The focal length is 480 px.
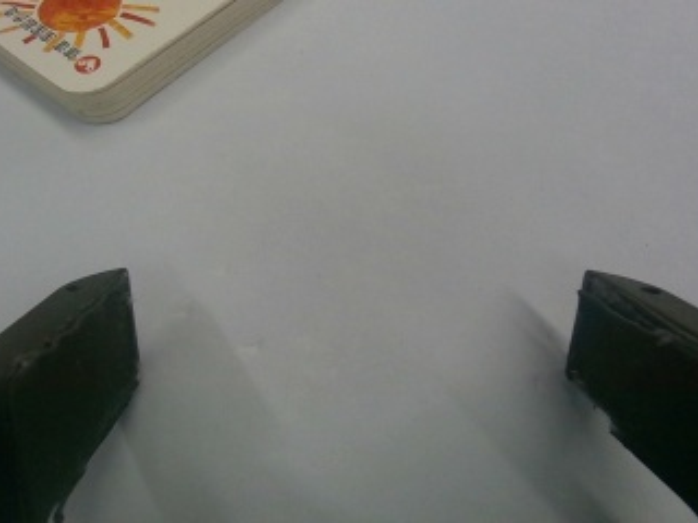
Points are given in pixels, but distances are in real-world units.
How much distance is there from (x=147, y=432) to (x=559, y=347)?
86 mm

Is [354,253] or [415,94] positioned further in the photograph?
[415,94]

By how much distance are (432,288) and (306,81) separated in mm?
71

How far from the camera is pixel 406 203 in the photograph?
0.118 meters

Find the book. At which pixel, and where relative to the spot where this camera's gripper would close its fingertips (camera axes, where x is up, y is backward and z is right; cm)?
(101, 55), offset (6.1, -0.7, -6.5)

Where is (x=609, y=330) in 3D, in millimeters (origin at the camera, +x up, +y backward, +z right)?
(-11, -78, 41)

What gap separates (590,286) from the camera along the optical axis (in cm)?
8.3

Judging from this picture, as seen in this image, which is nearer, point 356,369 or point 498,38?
point 356,369

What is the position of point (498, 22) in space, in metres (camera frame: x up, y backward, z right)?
(0.076, -0.154, 0.047)

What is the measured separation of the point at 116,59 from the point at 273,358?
8.8 cm

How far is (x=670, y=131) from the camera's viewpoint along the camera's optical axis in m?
0.137

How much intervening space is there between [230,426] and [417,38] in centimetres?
12.4

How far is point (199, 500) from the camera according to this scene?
0.277ft

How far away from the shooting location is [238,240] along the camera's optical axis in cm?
11.0

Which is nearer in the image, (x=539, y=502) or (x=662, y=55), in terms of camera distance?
(x=539, y=502)

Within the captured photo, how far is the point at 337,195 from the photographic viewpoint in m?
0.118

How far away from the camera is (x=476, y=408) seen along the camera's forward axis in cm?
9.7

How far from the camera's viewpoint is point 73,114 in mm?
124
